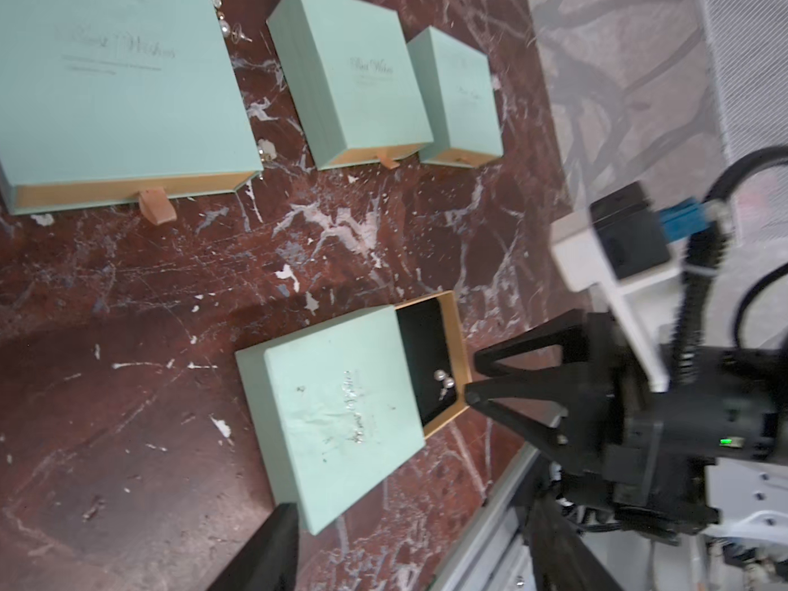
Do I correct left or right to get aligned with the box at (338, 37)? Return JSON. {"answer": "left"}
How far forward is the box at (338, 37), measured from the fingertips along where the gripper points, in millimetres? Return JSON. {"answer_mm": 219}
